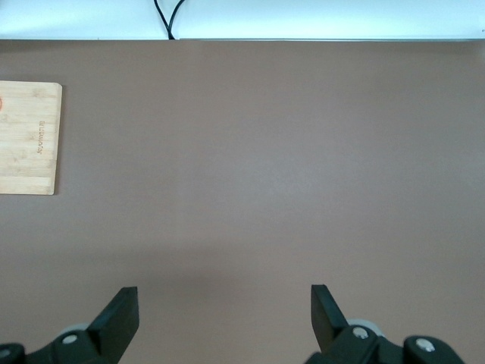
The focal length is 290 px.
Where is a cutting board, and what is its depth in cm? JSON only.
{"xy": [29, 104], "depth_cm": 61.6}
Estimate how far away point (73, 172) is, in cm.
62.1
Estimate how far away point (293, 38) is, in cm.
64.9
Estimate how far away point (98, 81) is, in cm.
63.7
